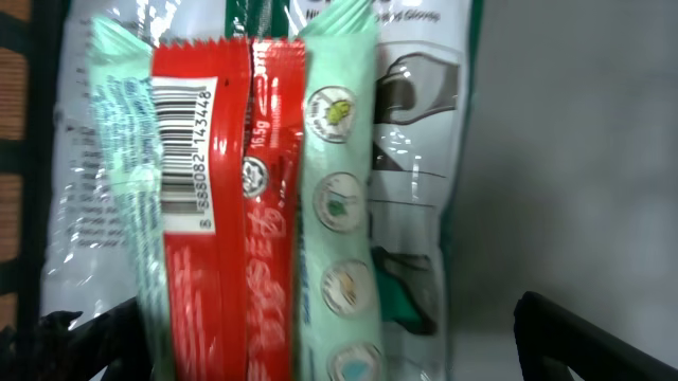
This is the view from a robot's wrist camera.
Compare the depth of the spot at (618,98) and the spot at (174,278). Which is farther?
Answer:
The spot at (618,98)
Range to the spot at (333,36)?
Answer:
8.0 cm
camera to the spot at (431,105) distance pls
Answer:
10.0 cm
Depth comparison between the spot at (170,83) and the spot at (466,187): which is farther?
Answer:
The spot at (466,187)
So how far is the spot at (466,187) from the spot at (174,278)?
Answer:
9.0 cm
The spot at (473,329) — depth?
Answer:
11.2 cm
